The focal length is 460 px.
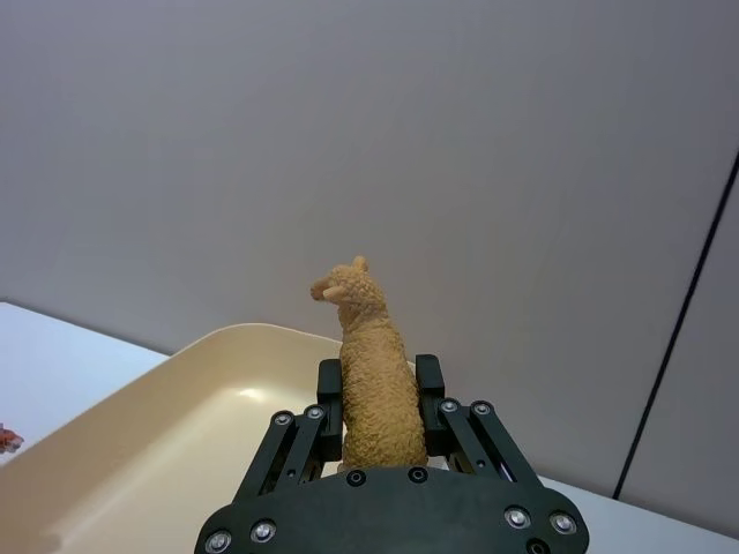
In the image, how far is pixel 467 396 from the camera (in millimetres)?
414

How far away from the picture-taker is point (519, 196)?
0.325 metres

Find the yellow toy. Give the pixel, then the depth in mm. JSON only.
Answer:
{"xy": [367, 329], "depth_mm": 172}

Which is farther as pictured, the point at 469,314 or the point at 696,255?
the point at 469,314

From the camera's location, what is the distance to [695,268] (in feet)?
0.977

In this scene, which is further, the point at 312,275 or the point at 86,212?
the point at 86,212

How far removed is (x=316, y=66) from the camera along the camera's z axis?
1.128 ft

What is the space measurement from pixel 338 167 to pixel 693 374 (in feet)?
1.006

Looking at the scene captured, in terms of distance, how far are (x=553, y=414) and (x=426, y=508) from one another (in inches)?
12.63

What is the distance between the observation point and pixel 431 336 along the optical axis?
15.84 inches

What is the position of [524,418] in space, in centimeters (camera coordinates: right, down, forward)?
(13.7, 12.4, 39.8)

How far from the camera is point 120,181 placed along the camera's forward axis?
47.2cm

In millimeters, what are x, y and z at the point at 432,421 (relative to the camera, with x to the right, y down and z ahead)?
(21, 48, 149)

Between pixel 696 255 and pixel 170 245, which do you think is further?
pixel 170 245

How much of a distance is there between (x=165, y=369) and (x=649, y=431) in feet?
1.341

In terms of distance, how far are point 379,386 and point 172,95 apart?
0.365 meters

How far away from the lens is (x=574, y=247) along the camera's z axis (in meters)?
0.323

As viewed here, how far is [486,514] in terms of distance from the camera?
4.03 inches
